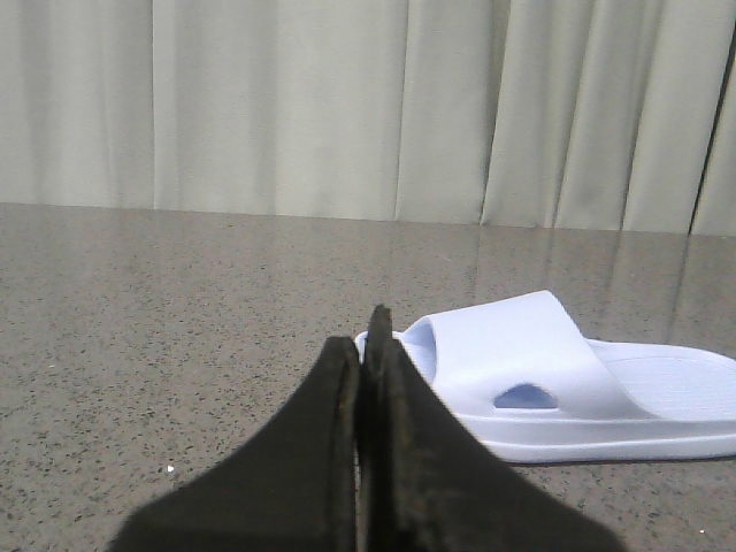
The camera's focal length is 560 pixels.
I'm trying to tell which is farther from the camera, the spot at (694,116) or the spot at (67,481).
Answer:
the spot at (694,116)
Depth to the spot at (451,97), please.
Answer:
718 mm
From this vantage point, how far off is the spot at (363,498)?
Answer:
106 mm
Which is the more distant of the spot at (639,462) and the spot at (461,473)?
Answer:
the spot at (639,462)
